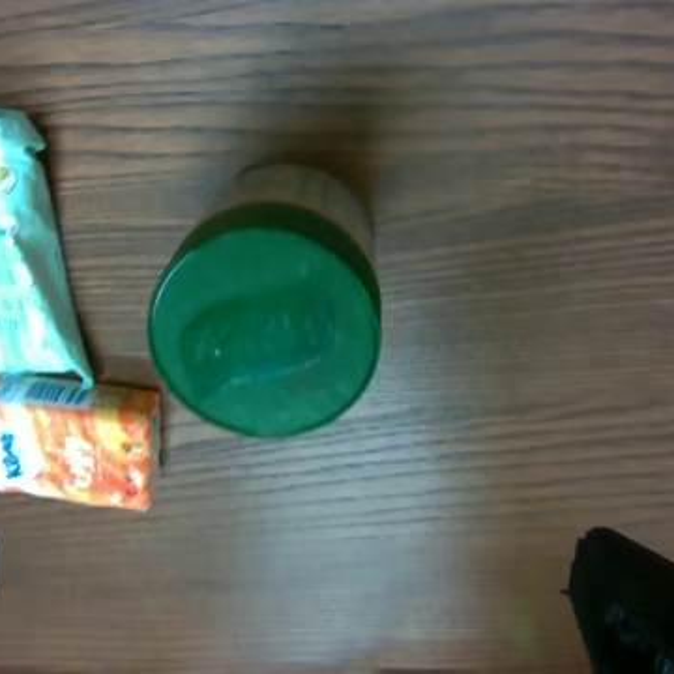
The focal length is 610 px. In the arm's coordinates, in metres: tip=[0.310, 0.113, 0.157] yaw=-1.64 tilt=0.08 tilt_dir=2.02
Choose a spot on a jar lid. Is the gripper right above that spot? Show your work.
Jar lid: pixel (266, 298)
Going straight down, the gripper lands at: (307, 328)
Error right in the image ≈ -0.011 m
Error up in the image ≈ 0.008 m
Image right, in the arm's axes = (cos(yaw), sin(yaw)) = (cos(-1.64), sin(-1.64)) = (-0.069, -0.998)
Image up, in the arm's axes = (-sin(yaw), cos(yaw)) = (0.998, -0.069)
Move = error right × image right + error up × image up = -0.011 × (-0.069, -0.998) + 0.008 × (0.998, -0.069) = (0.009, 0.010) m
Target = tip + move = (0.310, 0.113) + (0.009, 0.010) = (0.319, 0.123) m
Length of the move = √(0.009² + 0.010²) = 0.013 m
Lined up (within 0.02 m)? 0.013 < 0.02, so yes
